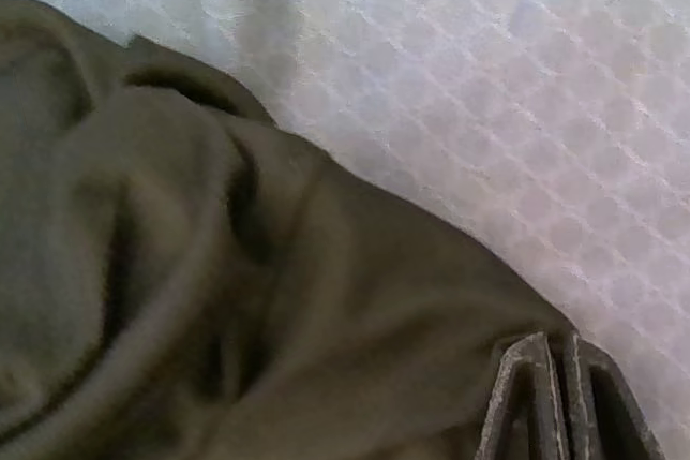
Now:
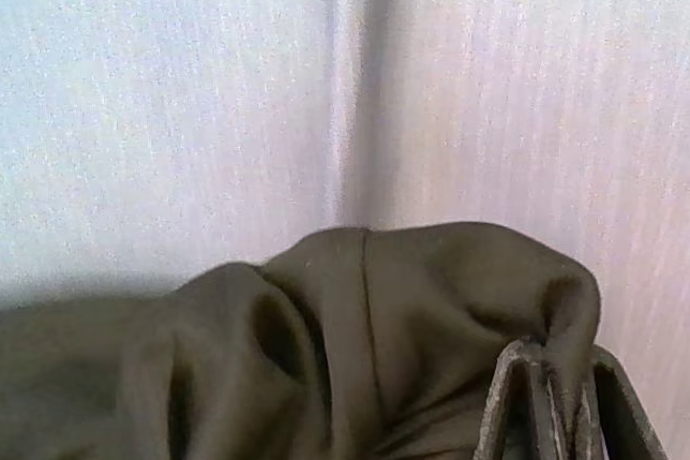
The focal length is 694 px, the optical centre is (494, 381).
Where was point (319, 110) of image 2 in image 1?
out of view
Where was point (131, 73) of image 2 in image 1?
out of view
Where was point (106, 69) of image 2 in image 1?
out of view
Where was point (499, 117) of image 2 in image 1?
out of view
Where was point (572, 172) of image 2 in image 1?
out of view
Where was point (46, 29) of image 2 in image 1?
out of view
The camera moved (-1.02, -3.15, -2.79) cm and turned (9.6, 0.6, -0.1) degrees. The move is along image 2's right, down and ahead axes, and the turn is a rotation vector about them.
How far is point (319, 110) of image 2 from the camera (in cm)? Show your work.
In image 1: out of view, so can't triangulate
Depth ≈ 17.5 cm
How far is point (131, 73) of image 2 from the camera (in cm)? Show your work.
In image 1: out of view, so can't triangulate
Depth ≈ 18.1 cm
